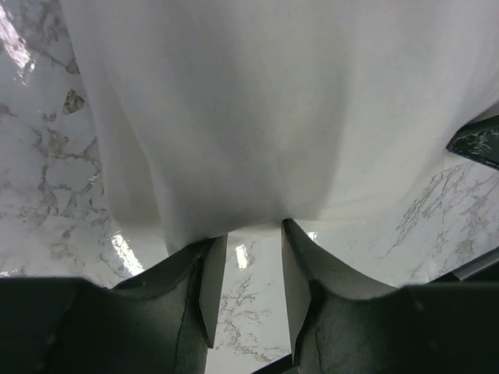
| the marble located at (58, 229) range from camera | 5.0 in. |
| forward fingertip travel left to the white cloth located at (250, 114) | 1.0 in. |
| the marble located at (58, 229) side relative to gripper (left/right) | Left. |
